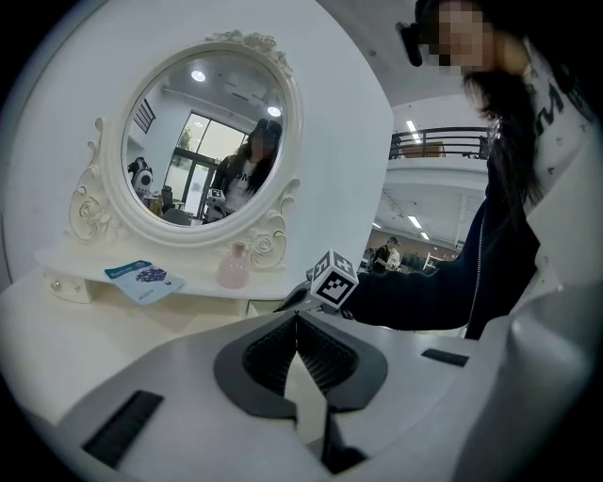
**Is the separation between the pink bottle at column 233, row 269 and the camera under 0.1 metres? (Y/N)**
N.

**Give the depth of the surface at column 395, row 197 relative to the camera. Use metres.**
3.314 metres.

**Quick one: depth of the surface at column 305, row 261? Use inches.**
22.3 inches.

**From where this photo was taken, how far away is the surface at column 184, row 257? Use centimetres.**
30.5 centimetres.

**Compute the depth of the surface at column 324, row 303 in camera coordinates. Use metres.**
0.254 metres.

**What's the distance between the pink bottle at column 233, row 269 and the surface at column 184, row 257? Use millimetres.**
143 millimetres.

